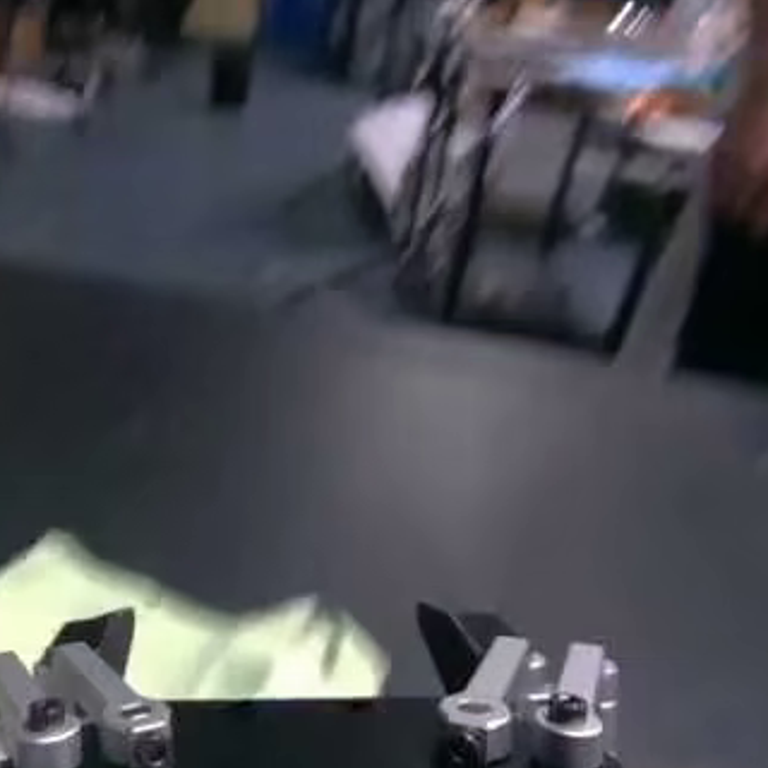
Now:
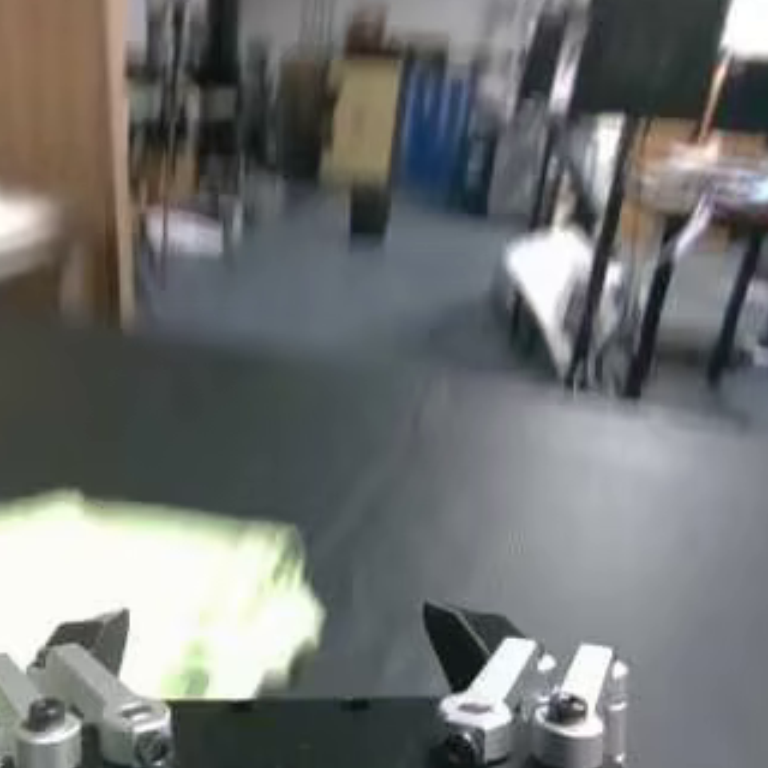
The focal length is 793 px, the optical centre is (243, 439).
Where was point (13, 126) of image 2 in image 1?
out of view
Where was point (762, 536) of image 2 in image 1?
[385, 435]
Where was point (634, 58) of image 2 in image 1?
out of view
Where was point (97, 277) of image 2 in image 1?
out of view
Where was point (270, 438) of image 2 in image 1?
out of view
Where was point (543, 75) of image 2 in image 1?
out of view
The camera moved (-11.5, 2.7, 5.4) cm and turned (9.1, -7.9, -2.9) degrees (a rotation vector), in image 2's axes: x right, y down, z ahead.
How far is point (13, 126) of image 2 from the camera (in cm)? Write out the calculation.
Same point in image 1: out of view, so can't triangulate
Estimated depth ≈ 150.6 cm
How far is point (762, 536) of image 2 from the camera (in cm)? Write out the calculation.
Same point in image 1: (385, 435)
Lens distortion: small
With the camera's turn undone = (385, 435) rotated by (-9.1, 7.9, 2.9) degrees = (501, 575)
Disparity in x = 501 - 762 = -261 px
Pixels from centre = 501 - 243 = 258 px
Depth = (focal length · move right - pixels from centre · move ahead) / disparity = (793 · (-11.5) - 258 · 5.4) / (-261) = (-9119.5 - 1393.2) / (-261) = -10512.7 / (-261) = 40.3 cm
